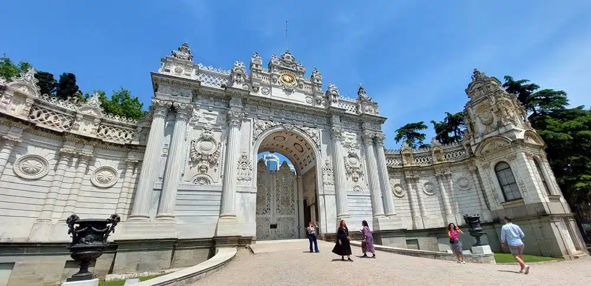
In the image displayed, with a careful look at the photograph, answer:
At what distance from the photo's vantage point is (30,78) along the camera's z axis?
1160 centimetres

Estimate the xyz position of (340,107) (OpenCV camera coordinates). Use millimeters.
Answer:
(3251, -2529, 18312)

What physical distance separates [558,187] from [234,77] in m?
22.0

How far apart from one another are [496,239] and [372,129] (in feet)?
35.3

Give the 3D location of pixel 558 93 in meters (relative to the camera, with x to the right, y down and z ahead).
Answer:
(21.50, -4.09, 20.84)

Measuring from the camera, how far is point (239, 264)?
8.83m

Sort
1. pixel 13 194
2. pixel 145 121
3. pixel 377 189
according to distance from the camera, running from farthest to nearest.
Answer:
pixel 377 189
pixel 145 121
pixel 13 194

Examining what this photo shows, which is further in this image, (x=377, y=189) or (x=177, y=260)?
(x=377, y=189)

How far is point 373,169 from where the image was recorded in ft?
57.7

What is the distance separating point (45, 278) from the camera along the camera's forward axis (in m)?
9.91

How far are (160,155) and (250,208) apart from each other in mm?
5250

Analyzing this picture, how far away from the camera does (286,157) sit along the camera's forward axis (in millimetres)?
20562

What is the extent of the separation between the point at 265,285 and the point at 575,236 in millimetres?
19716

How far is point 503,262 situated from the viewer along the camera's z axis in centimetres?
1216

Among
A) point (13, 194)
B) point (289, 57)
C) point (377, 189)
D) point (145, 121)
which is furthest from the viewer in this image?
point (289, 57)

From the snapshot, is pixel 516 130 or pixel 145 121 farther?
pixel 516 130

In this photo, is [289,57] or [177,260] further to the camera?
[289,57]

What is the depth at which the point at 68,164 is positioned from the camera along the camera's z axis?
38.4 feet

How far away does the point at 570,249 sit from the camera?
1431cm

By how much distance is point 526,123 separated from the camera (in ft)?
59.3

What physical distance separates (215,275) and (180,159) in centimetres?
739

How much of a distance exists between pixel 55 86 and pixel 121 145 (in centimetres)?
2060

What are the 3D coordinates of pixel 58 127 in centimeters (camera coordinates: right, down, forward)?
(-1110, -73, 1195)
